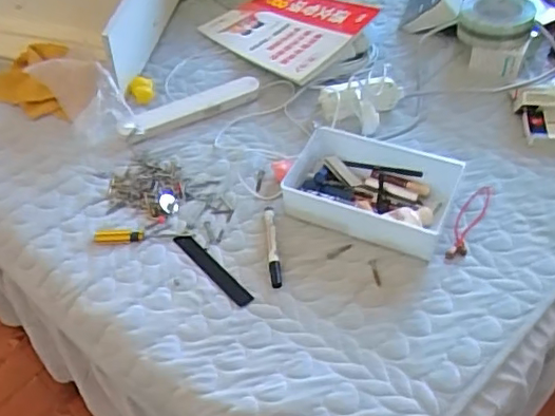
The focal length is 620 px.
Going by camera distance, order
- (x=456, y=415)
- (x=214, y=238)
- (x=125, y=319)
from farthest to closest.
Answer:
1. (x=214, y=238)
2. (x=125, y=319)
3. (x=456, y=415)

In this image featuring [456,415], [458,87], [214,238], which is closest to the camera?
[456,415]

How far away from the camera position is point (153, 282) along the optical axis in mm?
815

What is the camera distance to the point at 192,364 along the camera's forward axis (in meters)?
0.73

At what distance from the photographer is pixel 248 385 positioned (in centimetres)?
71.1

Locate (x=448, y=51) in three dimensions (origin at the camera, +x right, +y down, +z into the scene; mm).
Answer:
(309, -283, 1146)

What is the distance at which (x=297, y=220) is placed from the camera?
87.4cm

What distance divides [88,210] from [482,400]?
580 mm

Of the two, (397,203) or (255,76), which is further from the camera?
(255,76)

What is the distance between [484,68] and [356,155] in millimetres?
334

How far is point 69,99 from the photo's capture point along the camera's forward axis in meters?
1.00

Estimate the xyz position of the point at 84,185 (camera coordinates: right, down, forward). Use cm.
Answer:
(-29.0, -3.4, 92.3)

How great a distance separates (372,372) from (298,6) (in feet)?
2.47

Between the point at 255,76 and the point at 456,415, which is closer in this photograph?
the point at 456,415

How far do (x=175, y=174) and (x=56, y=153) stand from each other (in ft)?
0.63

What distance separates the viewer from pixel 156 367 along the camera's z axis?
0.73 meters

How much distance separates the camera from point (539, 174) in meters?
0.94

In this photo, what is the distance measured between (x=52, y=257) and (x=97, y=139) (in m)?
0.23

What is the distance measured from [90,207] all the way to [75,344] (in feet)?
0.66

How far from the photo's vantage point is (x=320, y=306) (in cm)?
79.0

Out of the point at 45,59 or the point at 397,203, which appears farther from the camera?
the point at 45,59

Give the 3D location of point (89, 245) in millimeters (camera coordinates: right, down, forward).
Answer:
(-262, 52, 851)

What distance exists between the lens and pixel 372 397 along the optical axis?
2.304 feet
